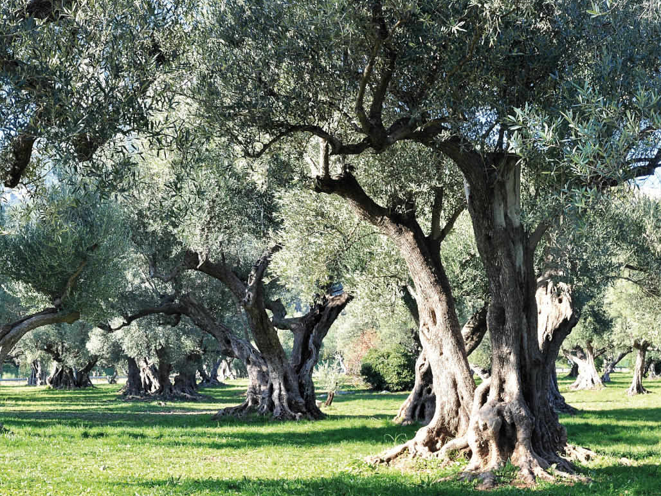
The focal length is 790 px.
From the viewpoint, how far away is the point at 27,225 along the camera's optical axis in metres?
23.1

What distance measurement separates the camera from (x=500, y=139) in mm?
13493

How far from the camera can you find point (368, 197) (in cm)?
1560

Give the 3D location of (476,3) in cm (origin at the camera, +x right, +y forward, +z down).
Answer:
(194, 1045, -323)

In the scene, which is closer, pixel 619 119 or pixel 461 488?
pixel 619 119

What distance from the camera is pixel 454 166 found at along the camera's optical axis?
16.3 meters

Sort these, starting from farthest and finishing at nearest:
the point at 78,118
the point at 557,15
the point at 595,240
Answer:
the point at 595,240
the point at 557,15
the point at 78,118

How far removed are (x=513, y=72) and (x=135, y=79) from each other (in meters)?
5.62

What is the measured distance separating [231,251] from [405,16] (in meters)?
17.5

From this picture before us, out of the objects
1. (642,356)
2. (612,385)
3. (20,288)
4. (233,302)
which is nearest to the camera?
(20,288)

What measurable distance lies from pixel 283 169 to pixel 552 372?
56.3ft

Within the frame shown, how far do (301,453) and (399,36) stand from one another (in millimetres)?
10515

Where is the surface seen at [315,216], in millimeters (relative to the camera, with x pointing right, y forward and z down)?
(-345, 18591, -736)

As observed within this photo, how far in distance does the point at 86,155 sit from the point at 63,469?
26.5ft

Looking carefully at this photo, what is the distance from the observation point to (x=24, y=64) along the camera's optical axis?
8724mm

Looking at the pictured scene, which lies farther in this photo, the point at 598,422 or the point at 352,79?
the point at 598,422

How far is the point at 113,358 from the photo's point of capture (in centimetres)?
5431

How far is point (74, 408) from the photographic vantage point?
37.9 m

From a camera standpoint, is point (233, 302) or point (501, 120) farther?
point (233, 302)

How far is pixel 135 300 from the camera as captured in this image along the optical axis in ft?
115

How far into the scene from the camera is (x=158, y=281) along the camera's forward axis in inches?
1255

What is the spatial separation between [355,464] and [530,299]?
15.2ft

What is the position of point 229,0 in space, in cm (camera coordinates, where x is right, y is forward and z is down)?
(-155, 1236, -382)
